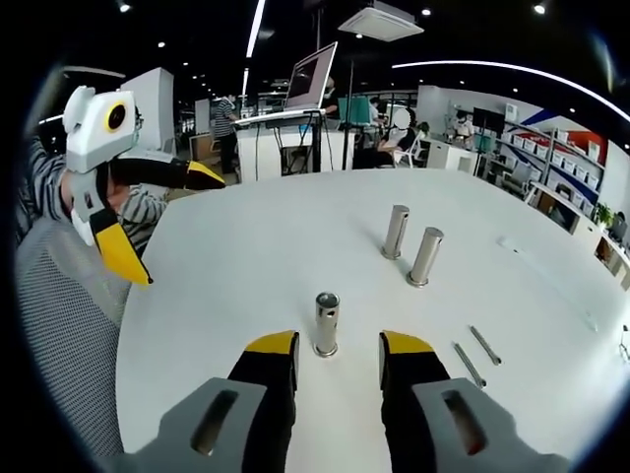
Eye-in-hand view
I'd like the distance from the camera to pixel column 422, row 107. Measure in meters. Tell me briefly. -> From where the picture was taken, pixel column 422, row 107 is about 4.638m away.
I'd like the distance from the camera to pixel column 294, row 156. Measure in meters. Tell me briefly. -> From where the picture was taken, pixel column 294, row 156 is about 2.482m away.
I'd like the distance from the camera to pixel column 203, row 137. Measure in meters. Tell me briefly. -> From where the picture was taken, pixel column 203, row 137 is about 3.576m away.
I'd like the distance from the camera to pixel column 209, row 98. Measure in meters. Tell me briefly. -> From where the picture was taken, pixel column 209, row 98 is about 3.375m away.
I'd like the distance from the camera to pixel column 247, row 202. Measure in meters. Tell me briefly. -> From where the picture was taken, pixel column 247, row 202 is about 0.377m away.
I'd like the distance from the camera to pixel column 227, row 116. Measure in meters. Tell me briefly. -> From where the picture was taken, pixel column 227, row 116 is about 2.662m away.
